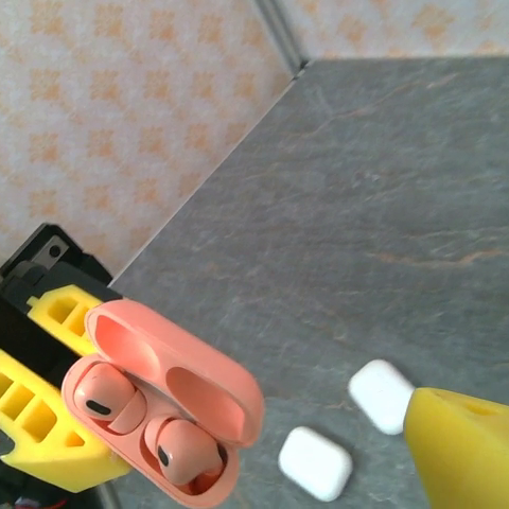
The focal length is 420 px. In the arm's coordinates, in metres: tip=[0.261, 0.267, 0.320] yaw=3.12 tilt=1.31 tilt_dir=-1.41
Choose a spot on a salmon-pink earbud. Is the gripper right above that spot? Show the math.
Salmon-pink earbud: at (188, 453)
Spot straight below the gripper: (244, 436)
Error right in the image ≈ -0.017 m
Error up in the image ≈ -0.001 m
Image right, in the arm's axes = (cos(yaw), sin(yaw)) = (cos(3.12), sin(3.12)) = (-1.000, 0.022)
Image up, in the arm's axes = (-sin(yaw), cos(yaw)) = (-0.022, -1.000)
Move = error right · image right + error up · image up = -0.017 · (-1.000, 0.022) + (-0.001) · (-0.022, -1.000) = (0.017, 0.001) m
Goal = tip + move = (0.261, 0.267) + (0.017, 0.001) = (0.278, 0.268) m
Length of the move = √(0.017² + 0.001²) = 0.017 m
Lined up (within 0.02 m)? 0.017 < 0.02, so yes
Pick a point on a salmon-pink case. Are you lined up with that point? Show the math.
Salmon-pink case: at (188, 381)
Spot straight below the gripper: (244, 436)
Error right in the image ≈ -0.010 m
Error up in the image ≈ 0.014 m
Image right, in the arm's axes = (cos(yaw), sin(yaw)) = (cos(3.12), sin(3.12)) = (-1.000, 0.022)
Image up, in the arm's axes = (-sin(yaw), cos(yaw)) = (-0.022, -1.000)
Move = error right · image right + error up · image up = -0.010 · (-1.000, 0.022) + 0.014 · (-0.022, -1.000) = (0.010, -0.014) m
Goal = tip + move = (0.261, 0.267) + (0.010, -0.014) = (0.271, 0.253) m
Length of the move = √(0.010² + (-0.014)²) = 0.017 m
Lined up (within 0.02 m)? 0.017 < 0.02, so yes
